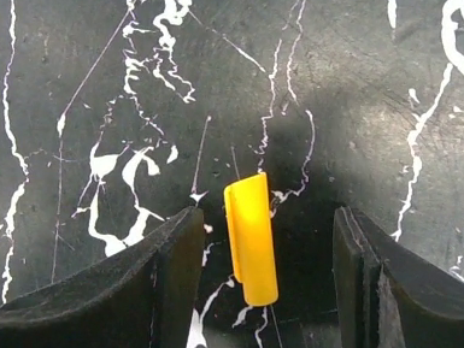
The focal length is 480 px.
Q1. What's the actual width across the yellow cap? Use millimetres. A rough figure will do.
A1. From the image, the width of the yellow cap is estimated at 13 millimeters.

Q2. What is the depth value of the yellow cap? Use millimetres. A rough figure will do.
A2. Measured from the camera, the yellow cap is 148 millimeters away.

